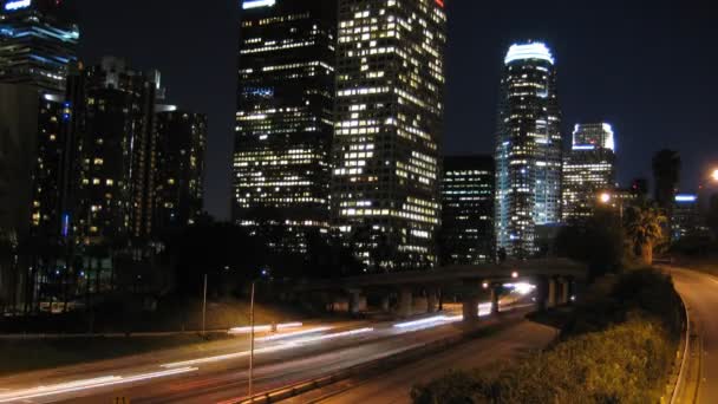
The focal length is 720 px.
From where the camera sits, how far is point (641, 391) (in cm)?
1744

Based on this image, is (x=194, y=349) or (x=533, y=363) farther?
(x=194, y=349)

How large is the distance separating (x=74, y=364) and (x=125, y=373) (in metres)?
7.79

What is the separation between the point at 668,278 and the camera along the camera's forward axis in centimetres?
4869

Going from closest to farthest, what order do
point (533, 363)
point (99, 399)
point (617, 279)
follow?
point (533, 363), point (99, 399), point (617, 279)

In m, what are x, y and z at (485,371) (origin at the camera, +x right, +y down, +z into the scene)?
(3.41, 4.56, 19.27)

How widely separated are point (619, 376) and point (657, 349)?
18.0ft

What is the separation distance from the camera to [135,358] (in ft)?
196

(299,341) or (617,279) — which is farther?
(299,341)

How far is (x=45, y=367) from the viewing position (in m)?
52.5

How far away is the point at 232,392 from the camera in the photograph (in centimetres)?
4156

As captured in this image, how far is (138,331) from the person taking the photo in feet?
247

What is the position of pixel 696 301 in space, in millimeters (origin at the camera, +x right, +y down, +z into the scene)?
(25018, 7404, 53156)

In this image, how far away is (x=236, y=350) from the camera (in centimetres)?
6631

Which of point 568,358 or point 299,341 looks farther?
point 299,341

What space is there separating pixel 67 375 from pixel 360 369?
65.7 ft

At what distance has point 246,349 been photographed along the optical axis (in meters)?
67.1

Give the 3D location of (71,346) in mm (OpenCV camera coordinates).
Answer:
(-23821, 11984, 59344)

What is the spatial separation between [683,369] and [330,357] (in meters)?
39.3

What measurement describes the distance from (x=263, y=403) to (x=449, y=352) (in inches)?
1294

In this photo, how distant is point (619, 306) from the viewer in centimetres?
3941

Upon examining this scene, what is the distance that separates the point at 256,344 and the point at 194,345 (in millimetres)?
6303

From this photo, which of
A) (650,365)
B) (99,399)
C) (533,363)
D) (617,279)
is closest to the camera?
(533,363)
